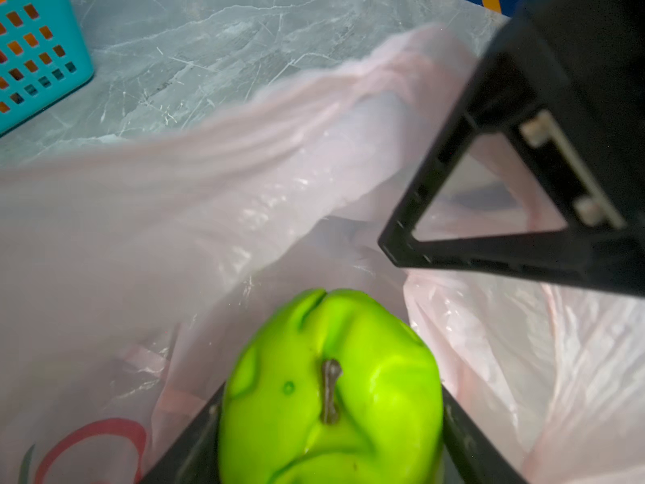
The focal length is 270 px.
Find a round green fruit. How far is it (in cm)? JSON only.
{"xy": [332, 350], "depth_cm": 6.8}
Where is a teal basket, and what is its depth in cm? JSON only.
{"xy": [23, 61], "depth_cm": 19.2}
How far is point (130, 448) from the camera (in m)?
0.14
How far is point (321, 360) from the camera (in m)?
0.07
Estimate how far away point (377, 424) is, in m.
0.06
